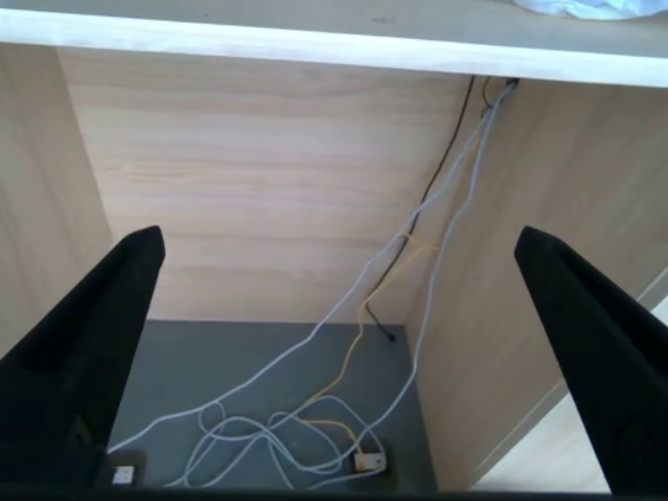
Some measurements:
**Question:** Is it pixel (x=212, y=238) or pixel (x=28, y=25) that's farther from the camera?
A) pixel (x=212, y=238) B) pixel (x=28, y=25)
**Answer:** A

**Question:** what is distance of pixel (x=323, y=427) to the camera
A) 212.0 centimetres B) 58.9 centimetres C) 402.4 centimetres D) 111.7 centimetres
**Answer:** D

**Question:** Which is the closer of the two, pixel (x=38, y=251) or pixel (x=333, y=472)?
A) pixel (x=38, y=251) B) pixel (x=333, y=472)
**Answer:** A

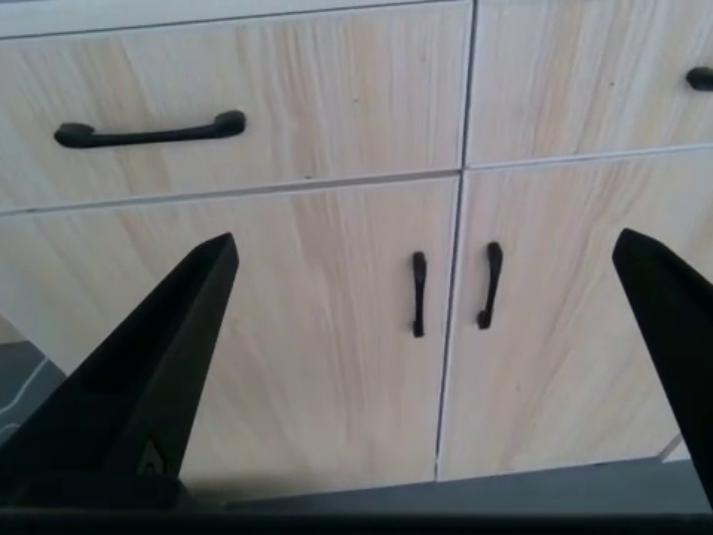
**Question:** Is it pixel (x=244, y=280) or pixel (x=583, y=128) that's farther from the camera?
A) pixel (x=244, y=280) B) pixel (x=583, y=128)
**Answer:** A

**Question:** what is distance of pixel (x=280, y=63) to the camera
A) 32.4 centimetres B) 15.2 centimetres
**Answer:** A

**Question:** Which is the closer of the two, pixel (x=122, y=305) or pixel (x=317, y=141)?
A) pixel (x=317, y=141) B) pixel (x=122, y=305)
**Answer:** A

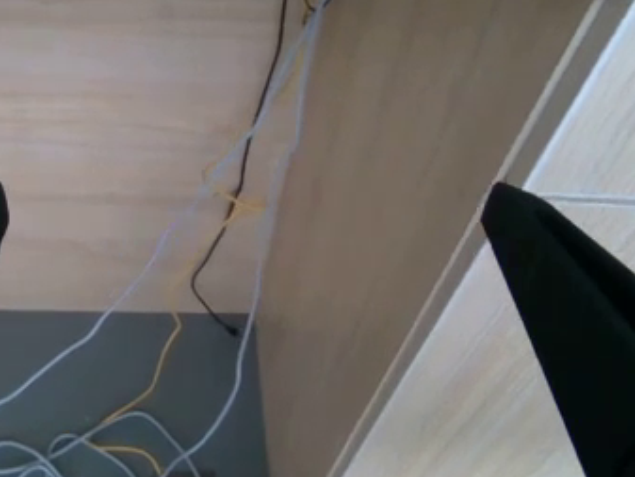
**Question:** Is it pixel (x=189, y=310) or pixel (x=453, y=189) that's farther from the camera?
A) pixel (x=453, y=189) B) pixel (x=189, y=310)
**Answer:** B

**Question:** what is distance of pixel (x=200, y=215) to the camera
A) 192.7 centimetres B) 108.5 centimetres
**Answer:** B

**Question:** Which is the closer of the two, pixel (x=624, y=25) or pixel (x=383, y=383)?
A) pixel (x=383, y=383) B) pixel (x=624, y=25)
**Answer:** B

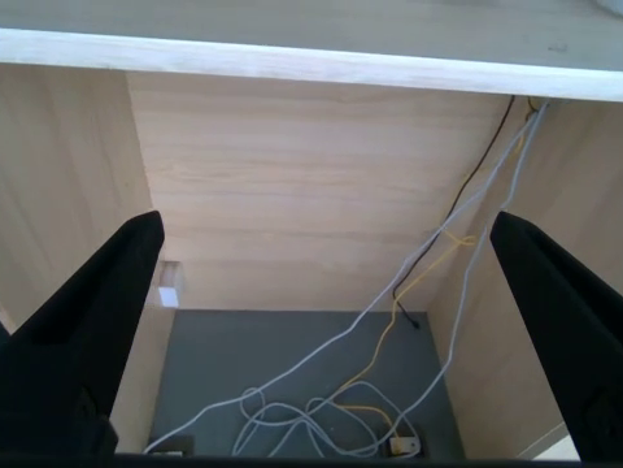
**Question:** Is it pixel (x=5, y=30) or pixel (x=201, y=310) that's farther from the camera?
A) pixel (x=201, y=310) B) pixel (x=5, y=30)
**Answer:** A

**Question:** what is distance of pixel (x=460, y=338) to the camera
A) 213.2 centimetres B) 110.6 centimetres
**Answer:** B

